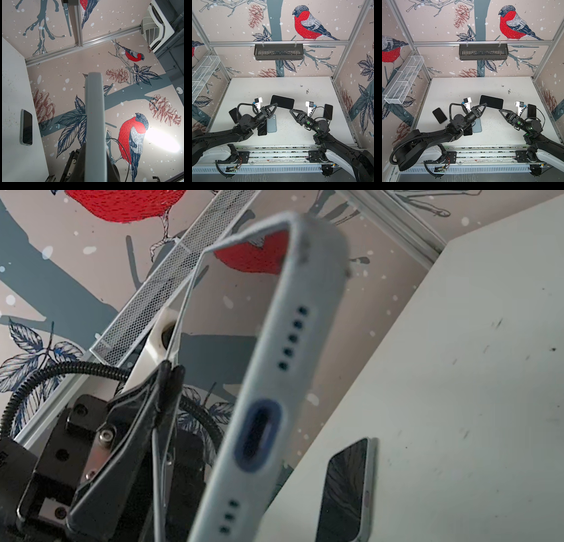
1. Is the pale grey-blue phone case at column 260, row 400 nearer the camera than the spot at pixel column 385, row 517, or is it the reverse?
pale grey-blue phone case at column 260, row 400
2. How far away does the spot at pixel column 473, row 501 sit from the point where this was shot? Report lengths in inches.
19.0
3. Depth of the spot at pixel column 296, row 351 from the viewer? Report lengths in inches.
3.1
4. The spot at pixel column 386, row 251 vs the spot at pixel column 89, row 216: how much deeper into the scene is the first? Report lengths in inches.
7.6
